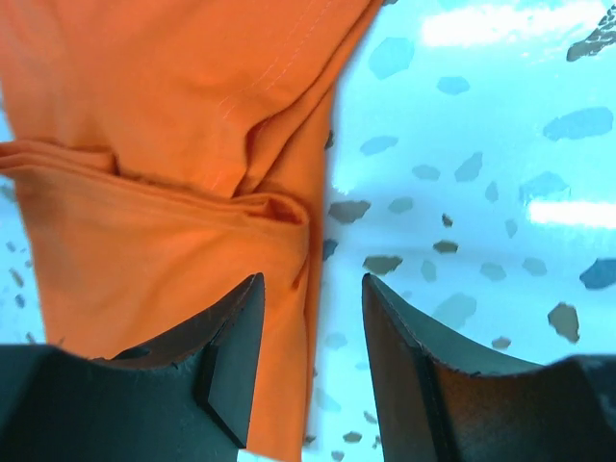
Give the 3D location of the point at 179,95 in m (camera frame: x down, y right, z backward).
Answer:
(-0.068, -0.066, -0.182)

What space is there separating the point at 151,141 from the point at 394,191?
0.408 feet

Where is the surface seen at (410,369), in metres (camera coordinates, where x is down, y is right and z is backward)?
(0.026, 0.018, -0.073)

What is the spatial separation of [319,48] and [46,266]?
246 millimetres

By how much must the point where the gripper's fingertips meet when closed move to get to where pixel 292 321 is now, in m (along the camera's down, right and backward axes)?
(0.026, -0.011, -0.048)

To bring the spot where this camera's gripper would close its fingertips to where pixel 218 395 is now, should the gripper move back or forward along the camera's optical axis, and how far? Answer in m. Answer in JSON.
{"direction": "back", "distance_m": 0.070}

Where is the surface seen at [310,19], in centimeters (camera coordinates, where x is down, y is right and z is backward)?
(-8.7, -0.2, -15.1)

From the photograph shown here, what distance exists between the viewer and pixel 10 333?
36.3 cm

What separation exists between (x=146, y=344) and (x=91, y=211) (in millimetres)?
184

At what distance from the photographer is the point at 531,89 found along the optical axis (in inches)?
5.39

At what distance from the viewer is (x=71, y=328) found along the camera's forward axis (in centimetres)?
27.6

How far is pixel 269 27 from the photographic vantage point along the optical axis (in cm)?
15.8

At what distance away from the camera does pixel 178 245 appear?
210 millimetres

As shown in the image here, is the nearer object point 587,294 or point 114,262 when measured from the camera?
point 587,294

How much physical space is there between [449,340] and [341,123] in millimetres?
114

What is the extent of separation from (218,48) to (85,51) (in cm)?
8.2

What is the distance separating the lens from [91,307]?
0.259 meters

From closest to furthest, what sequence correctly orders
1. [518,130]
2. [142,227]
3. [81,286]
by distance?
1. [518,130]
2. [142,227]
3. [81,286]

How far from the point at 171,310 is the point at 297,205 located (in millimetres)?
112

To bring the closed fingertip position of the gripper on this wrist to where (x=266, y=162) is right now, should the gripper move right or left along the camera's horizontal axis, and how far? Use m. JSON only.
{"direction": "left", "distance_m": 0.021}

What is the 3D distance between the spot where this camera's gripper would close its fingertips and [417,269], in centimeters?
5.8

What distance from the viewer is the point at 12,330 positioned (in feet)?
1.178

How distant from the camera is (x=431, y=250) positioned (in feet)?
0.568

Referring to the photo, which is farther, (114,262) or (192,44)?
(114,262)

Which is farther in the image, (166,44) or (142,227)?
(142,227)

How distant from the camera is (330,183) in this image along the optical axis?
0.180m

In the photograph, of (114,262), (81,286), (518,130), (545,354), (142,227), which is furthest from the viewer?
(81,286)
